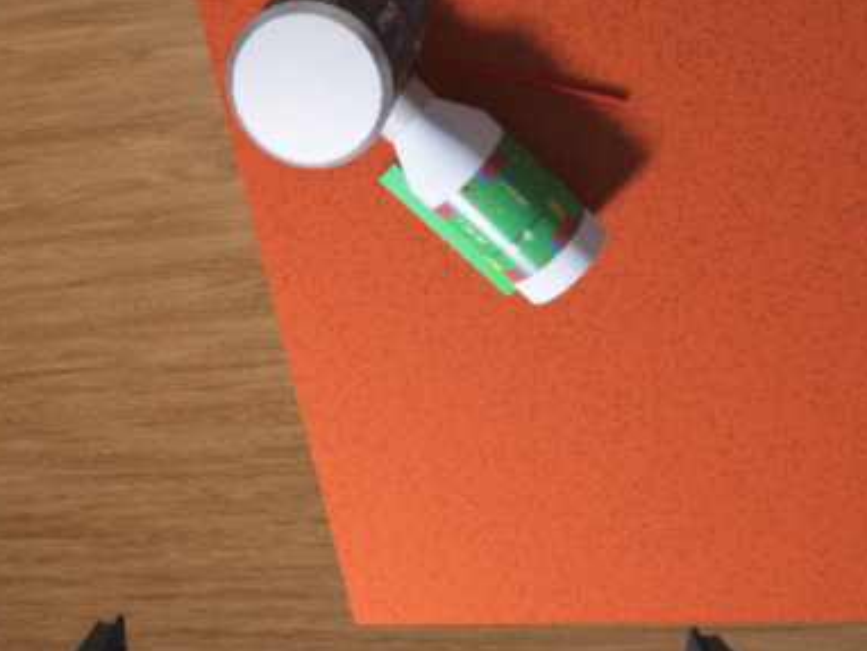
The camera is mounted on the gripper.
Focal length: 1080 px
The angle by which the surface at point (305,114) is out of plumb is 90 deg.
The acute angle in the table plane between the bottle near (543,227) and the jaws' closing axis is 40 deg.
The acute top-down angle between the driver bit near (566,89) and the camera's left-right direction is 13 deg.
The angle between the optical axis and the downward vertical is 31 deg.
